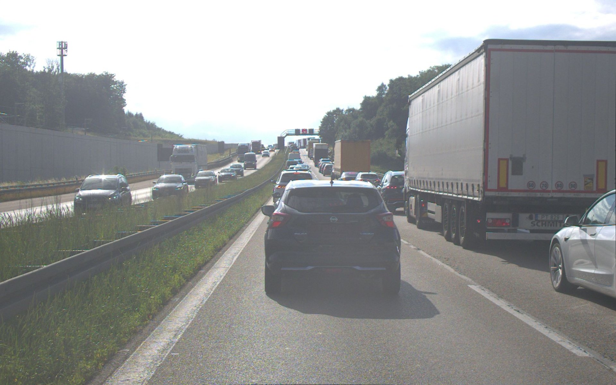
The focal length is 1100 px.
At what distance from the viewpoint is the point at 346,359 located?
9.26 meters

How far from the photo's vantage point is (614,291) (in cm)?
1247

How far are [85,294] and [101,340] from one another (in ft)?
1.63

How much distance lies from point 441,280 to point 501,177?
470 centimetres

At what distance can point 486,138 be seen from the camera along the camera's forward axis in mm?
20860

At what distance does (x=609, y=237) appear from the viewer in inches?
502

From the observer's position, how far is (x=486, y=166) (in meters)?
20.8

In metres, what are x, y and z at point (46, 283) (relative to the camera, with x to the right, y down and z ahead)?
(-2.12, 0.77, 9.00)

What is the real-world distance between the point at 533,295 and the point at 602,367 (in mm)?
5468

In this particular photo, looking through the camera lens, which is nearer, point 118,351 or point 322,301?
point 118,351

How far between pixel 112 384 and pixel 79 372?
0.26 meters

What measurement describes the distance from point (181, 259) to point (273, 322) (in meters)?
4.91

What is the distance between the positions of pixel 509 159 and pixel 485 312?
803 centimetres

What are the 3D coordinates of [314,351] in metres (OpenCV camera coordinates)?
(0.08, 1.41, 9.56)

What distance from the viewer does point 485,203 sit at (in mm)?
22365

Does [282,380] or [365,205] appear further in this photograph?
[365,205]

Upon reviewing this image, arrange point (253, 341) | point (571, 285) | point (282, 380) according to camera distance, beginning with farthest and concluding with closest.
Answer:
point (571, 285)
point (253, 341)
point (282, 380)

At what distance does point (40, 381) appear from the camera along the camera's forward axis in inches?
293

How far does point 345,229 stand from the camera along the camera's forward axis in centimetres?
1358

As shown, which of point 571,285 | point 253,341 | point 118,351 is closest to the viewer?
point 118,351

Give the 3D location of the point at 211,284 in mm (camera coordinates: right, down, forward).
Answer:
(-1331, 1337, 15431)

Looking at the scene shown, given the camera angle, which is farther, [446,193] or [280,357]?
[446,193]

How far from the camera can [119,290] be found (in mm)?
10910
